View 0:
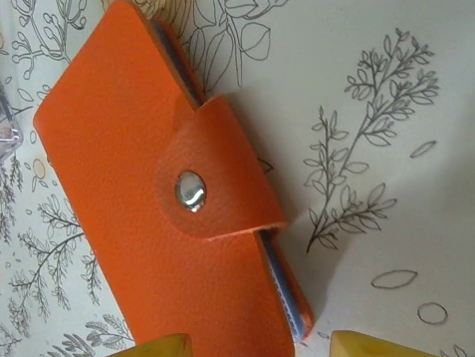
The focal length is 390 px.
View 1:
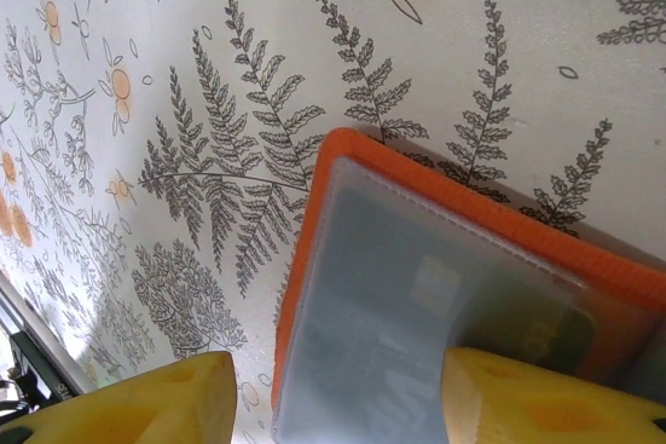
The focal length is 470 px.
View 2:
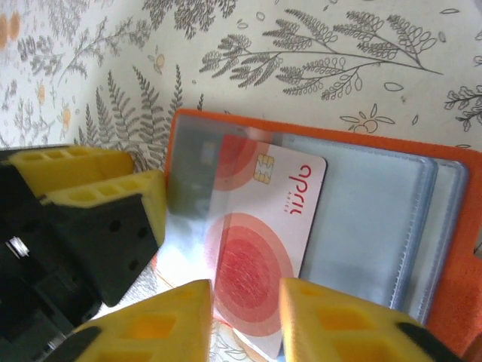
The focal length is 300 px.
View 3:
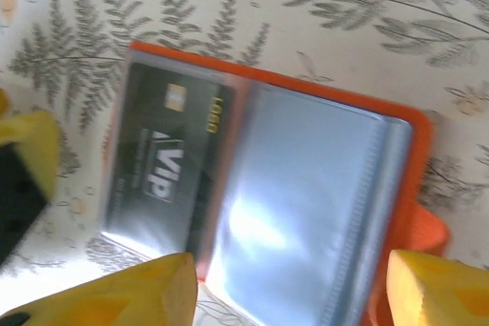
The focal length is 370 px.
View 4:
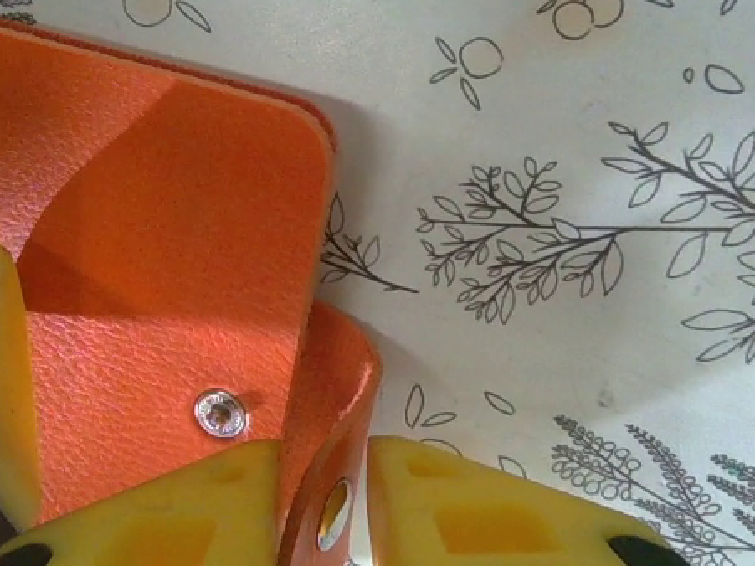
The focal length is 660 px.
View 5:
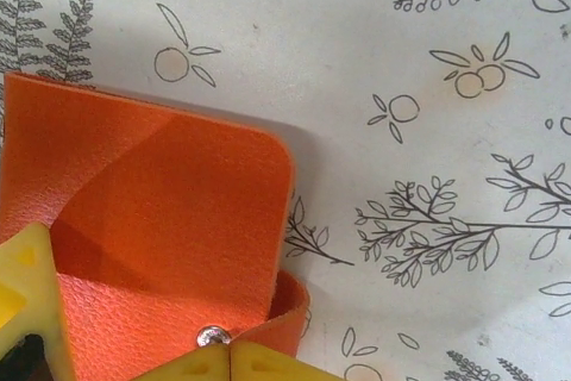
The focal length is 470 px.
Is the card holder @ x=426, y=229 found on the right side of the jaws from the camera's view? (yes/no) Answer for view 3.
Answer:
yes
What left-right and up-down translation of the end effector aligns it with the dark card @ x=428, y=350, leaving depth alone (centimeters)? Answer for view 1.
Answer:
1.9 centimetres right, 0.0 centimetres up
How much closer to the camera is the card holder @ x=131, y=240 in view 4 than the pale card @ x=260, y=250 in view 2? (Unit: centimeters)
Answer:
2.5 centimetres
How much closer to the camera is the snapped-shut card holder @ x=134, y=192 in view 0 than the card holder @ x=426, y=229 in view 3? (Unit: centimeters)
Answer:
2.2 centimetres
